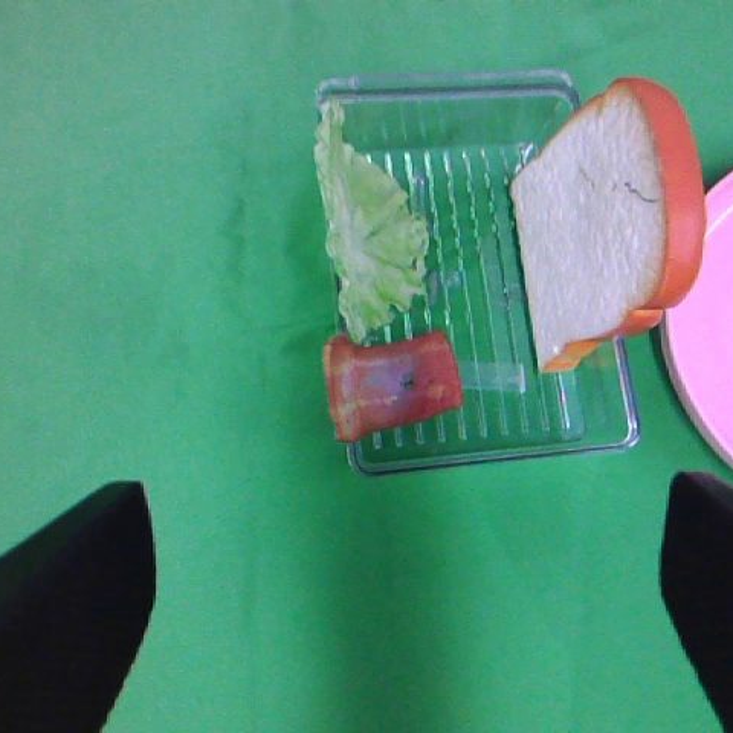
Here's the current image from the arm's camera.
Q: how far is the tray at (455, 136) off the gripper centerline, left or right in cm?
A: right: 3.2
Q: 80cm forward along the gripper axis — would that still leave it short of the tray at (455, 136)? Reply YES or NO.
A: NO
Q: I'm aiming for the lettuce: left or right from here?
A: left
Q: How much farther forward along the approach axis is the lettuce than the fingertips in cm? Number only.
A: 27.8
